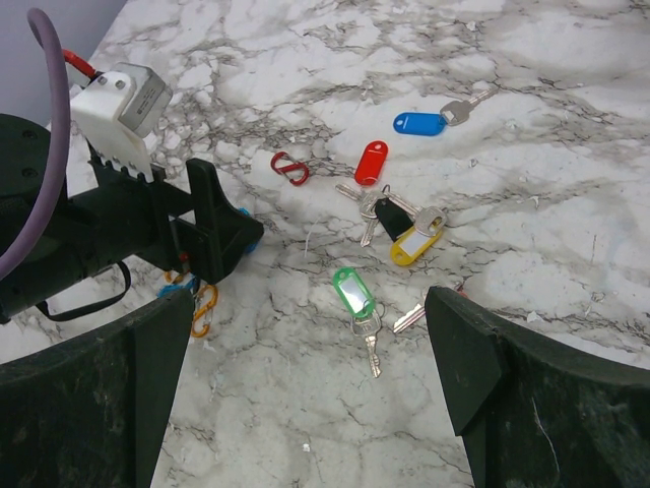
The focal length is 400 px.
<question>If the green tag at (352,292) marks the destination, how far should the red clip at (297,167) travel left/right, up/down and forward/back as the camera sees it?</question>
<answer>right 2.0 inches, down 4.6 inches and back 2.6 inches</answer>
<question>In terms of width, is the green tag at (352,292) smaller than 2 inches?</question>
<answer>yes</answer>
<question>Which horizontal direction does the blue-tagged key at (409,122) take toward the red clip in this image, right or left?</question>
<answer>left</answer>
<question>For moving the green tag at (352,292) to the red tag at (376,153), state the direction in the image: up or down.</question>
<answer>up</answer>
